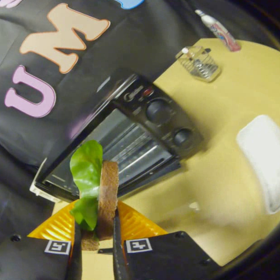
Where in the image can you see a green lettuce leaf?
[86, 173]

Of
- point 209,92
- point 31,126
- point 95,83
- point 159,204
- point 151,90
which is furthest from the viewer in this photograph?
point 31,126

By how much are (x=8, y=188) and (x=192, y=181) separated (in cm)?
106.5

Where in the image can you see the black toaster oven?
(130, 140)

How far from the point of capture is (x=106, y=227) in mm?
93

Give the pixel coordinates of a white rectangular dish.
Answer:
(271, 159)

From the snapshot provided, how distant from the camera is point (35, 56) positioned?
0.478 metres

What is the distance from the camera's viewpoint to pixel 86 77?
623 millimetres

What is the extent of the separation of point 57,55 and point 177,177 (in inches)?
28.79

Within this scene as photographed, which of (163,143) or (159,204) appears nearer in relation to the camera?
(163,143)

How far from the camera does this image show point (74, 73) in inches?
23.42

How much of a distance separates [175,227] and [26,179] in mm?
1011

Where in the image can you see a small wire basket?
(199, 63)

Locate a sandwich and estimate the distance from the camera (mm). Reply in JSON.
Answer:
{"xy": [107, 195], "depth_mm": 106}

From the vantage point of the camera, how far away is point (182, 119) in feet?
0.748

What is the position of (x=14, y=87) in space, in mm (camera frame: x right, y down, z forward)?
(-669, -353, 554)

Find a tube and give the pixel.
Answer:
(218, 30)

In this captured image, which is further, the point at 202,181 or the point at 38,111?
the point at 38,111

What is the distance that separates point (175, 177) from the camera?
1.028 ft

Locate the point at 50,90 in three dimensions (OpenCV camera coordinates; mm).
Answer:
(-443, -306, 623)

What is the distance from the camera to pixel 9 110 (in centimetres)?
63.2

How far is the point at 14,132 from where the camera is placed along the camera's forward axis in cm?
72.6

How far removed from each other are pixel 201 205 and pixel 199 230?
52 mm
